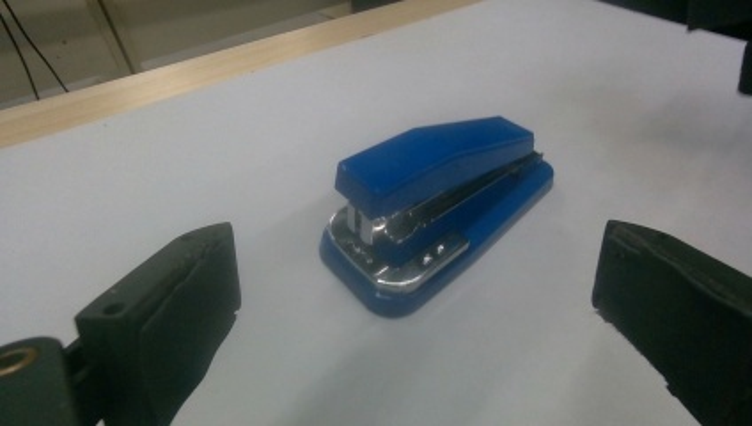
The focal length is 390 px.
How long is the blue stapler @ (x=440, y=187) please?
(A) 39.0 centimeters
(B) 17.2 centimeters
(C) 25.9 centimeters
(D) 11.5 centimeters
D
